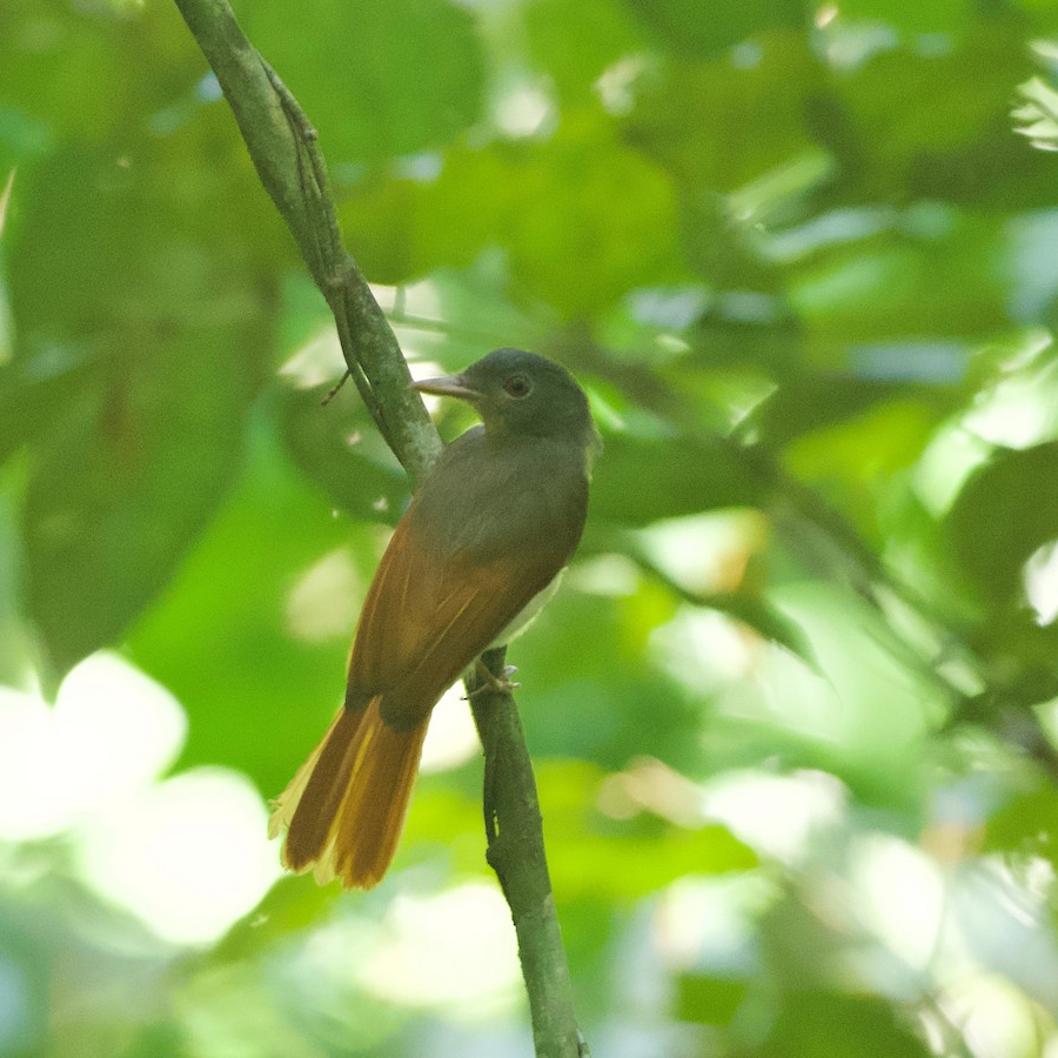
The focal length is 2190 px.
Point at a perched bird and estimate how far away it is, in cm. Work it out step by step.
Position in the image: (446, 602)
Opposite edges: (315, 874), (560, 366)
Apparent span = sqrt((560 - 315)**2 + (874 - 366)**2) = 564 px
True span ~ 16.5 cm
Depth = focal length * true span / apparent span = 2190 * 16.5 / 564 = 64.1 cm
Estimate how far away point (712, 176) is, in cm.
76.5
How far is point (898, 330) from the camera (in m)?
0.773
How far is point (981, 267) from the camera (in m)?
0.811
